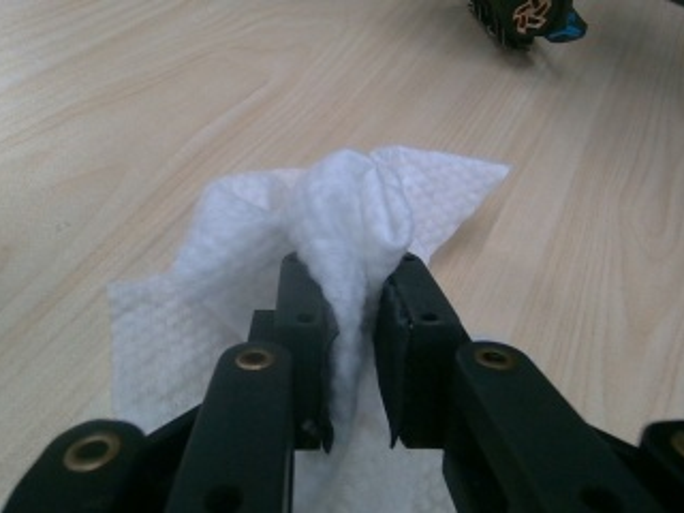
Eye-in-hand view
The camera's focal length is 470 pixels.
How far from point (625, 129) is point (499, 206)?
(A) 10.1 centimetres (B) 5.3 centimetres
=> A
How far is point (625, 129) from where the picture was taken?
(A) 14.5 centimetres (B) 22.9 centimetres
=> B
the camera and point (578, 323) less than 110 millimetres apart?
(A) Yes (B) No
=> B
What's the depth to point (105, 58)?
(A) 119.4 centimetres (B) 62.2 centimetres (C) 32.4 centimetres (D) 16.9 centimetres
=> D
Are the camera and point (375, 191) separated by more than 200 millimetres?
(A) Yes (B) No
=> B
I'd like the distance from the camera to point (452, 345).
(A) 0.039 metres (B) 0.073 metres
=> B
